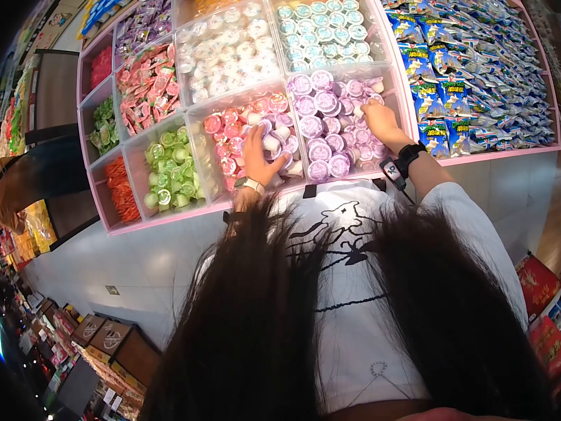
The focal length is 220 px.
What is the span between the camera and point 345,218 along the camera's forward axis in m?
0.251

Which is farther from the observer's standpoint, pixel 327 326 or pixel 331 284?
pixel 331 284

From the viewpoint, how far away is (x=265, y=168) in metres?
0.438

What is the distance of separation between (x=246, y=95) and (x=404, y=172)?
43.9 cm

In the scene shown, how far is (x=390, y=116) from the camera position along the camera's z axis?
0.399 m

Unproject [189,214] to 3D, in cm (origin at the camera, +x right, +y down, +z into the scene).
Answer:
(-26.8, 1.3, 59.2)

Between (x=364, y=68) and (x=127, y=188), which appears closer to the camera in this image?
(x=364, y=68)

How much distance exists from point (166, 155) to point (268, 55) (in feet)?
1.343

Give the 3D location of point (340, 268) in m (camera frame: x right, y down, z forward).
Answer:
(0.056, 0.055, 0.192)

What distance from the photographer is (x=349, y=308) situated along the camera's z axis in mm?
168

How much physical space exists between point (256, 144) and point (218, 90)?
17.8cm

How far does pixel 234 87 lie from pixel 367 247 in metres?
0.450

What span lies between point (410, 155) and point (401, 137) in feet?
0.270

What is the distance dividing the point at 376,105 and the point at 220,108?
395 millimetres

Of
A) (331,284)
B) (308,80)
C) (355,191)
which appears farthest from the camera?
(308,80)

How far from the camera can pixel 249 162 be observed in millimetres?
462

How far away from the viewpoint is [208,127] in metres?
0.508

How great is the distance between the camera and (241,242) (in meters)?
0.213

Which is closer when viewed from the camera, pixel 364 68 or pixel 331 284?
pixel 331 284

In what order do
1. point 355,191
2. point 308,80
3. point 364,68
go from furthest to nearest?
point 364,68 → point 308,80 → point 355,191

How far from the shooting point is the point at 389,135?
1.314 feet

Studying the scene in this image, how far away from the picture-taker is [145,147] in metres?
0.577

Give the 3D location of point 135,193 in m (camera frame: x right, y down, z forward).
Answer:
(-0.435, -0.050, 0.536)
